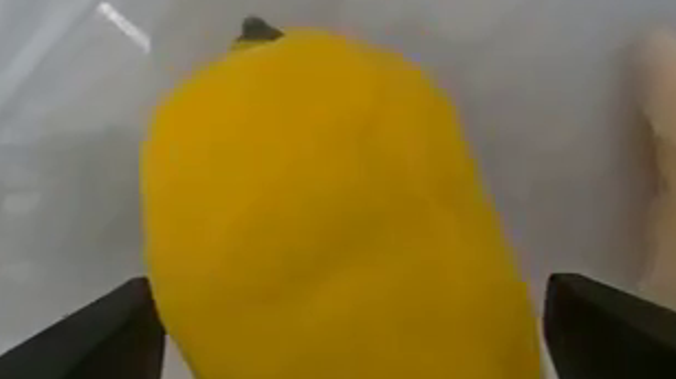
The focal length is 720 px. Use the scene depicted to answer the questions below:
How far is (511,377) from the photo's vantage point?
9.3 cm

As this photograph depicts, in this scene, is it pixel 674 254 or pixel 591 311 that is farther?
pixel 674 254

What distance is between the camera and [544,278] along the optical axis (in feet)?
0.444

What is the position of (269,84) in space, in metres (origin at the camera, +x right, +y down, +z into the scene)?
(-0.009, -0.013, 0.091)

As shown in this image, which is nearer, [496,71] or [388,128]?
[388,128]

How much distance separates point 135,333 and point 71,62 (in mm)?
49

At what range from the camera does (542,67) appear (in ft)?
0.419

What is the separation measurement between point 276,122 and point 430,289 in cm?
2.8

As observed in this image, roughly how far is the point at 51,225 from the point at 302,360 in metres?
0.058

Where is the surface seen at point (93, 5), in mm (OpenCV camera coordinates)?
(-40, -30, 115)

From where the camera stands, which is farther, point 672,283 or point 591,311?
point 672,283

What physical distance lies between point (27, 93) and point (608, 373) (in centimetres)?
9.8

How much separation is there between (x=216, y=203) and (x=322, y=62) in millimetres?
23

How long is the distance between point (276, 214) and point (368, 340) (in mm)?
19

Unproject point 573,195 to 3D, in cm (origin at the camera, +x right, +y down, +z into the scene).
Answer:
(4.3, 0.1, 13.3)

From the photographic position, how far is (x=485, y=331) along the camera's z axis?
91 millimetres

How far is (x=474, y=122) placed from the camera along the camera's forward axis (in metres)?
0.128

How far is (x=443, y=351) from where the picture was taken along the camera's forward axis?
9.0 centimetres

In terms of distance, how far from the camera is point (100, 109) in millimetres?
118

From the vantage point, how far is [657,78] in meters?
0.121

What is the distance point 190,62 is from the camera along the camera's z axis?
0.119m
